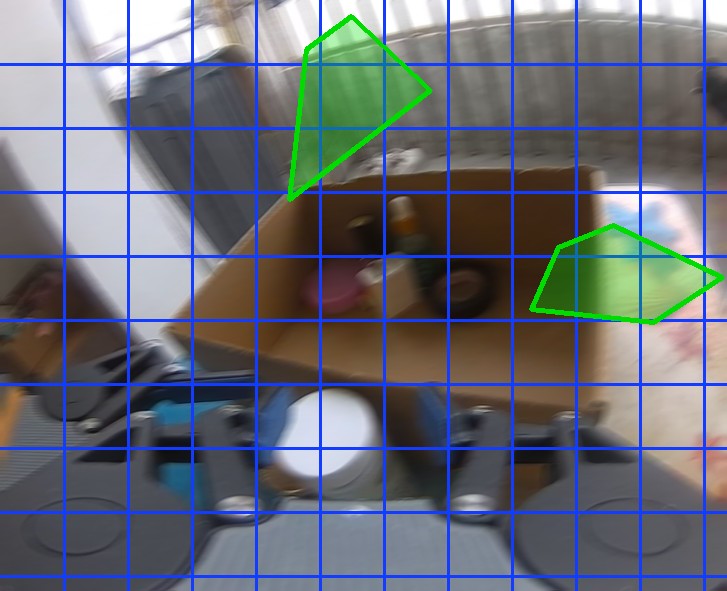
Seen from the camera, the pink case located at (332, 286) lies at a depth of 42 cm.
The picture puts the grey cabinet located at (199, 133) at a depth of 112 cm.
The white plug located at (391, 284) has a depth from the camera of 37 cm.
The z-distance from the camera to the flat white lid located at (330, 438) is 18 cm.
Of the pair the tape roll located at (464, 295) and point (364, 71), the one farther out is point (364, 71).
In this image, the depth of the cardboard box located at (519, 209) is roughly 32 cm.
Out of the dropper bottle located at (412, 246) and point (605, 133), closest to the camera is the dropper bottle located at (412, 246).
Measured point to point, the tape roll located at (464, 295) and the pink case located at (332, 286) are 14 cm apart.
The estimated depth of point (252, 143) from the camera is 131 cm.
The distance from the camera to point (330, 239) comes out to 45 cm.
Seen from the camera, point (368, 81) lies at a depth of 169 cm.
